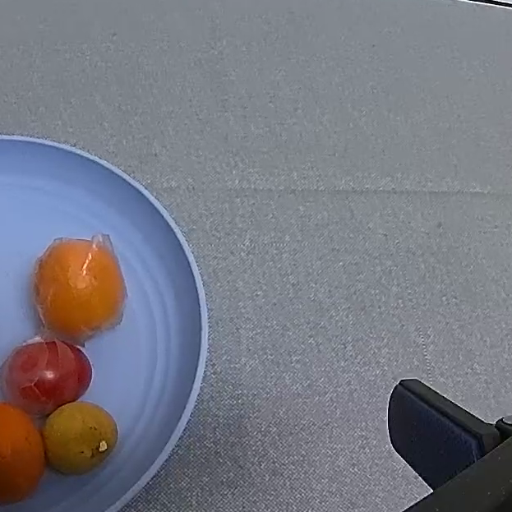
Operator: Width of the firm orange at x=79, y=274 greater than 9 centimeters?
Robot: no
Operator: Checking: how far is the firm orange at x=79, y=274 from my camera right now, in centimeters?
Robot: That's 23.7 centimeters.
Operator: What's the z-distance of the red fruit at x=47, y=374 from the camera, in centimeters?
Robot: It's roughly 22.1 centimeters from the lens.
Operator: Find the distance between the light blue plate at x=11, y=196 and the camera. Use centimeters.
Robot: It's 29.0 centimeters away.
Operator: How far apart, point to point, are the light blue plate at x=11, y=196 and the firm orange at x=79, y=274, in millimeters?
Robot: 77 millimeters
